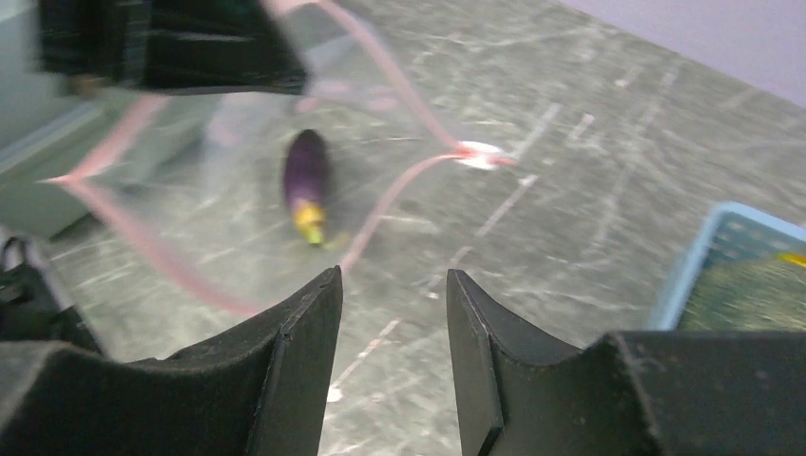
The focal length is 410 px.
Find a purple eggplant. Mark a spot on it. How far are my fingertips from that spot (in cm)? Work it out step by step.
Where the fingertips would meet: at (394, 278), depth ≈ 14.9 cm
Purple eggplant: at (306, 175), depth ≈ 38.0 cm
Forward = object depth − fingertip depth = 38.0 − 14.9 = 23.1 cm
Right of the fingertips ≈ -9.0 cm
Down from the fingertips ≈ -6.5 cm
Distance = √(forward² + right² + down²) = √(23.1² + (-9.0)² + (-6.5)²) = 25.6 cm
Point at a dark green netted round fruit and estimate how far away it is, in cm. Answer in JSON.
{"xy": [748, 294], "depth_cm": 26.6}
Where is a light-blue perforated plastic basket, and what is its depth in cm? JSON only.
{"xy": [742, 235], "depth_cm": 33.0}
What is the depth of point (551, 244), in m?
0.41
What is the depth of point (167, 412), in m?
0.05
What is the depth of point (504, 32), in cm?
56.6
